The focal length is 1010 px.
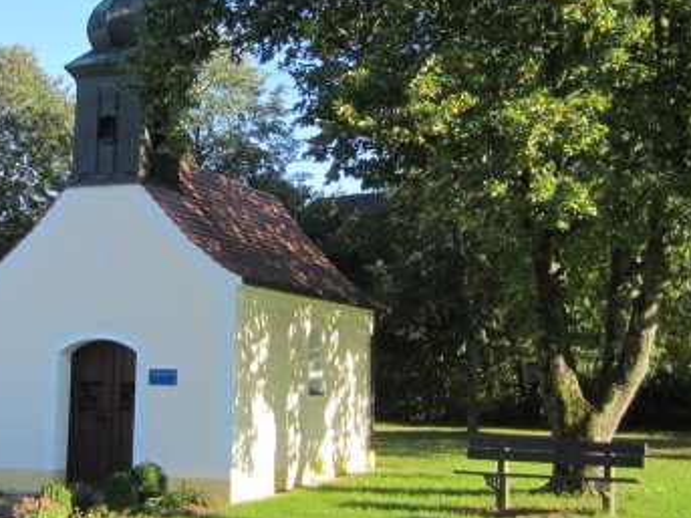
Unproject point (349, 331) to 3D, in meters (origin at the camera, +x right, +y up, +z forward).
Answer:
(0.08, -1.52, 21.21)

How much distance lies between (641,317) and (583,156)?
396cm

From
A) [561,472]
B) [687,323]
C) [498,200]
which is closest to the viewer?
[498,200]

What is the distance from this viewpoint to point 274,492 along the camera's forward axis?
1700 centimetres

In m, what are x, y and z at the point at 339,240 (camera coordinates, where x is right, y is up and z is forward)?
(-0.23, 0.67, 37.02)

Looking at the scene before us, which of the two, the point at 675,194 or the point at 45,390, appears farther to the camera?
the point at 45,390

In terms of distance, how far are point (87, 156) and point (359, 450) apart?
832 centimetres

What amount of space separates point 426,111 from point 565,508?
5.87 metres

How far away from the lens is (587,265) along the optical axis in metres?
18.6

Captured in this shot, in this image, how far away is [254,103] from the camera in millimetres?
47063

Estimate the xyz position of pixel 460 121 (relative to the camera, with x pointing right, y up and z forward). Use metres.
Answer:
(1.40, 1.67, 12.36)

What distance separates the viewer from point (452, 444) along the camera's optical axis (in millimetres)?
27367

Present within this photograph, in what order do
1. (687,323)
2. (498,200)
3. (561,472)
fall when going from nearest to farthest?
(498,200)
(561,472)
(687,323)

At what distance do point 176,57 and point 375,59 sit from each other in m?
3.50

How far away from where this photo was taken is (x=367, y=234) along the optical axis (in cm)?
3650

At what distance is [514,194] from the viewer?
1245 cm

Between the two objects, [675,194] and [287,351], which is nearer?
[675,194]

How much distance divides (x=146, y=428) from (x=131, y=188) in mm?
3964

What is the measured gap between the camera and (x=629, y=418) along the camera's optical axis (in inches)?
1394

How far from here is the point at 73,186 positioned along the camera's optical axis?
56.4ft

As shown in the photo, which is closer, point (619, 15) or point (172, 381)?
point (619, 15)

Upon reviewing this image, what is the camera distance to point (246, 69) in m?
46.8

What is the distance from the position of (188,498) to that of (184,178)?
624cm
